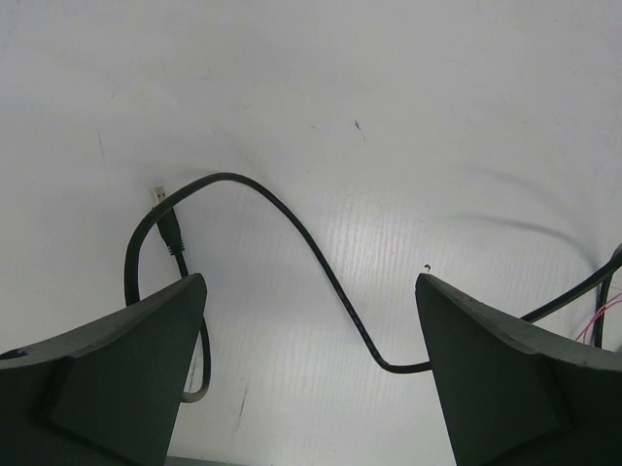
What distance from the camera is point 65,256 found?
0.877 ft

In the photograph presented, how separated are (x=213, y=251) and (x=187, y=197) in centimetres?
4.3

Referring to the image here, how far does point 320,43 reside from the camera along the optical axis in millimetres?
279

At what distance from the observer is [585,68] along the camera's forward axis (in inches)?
11.91

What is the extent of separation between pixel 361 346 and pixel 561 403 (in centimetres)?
23.8

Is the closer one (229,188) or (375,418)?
(229,188)

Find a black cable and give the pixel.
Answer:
(292, 218)

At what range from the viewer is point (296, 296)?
0.940ft

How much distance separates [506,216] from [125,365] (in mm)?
294

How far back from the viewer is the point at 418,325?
29.8 cm

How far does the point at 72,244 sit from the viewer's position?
267 mm

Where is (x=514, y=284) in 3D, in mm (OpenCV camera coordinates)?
(162, 37, 305)

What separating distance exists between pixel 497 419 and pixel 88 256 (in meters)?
0.274

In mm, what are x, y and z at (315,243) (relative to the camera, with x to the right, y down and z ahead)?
(1, 3, 285)

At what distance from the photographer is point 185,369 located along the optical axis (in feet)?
0.423

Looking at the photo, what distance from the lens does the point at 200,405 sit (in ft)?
0.931

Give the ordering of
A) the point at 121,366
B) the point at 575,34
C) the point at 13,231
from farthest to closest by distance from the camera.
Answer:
the point at 575,34 > the point at 13,231 > the point at 121,366
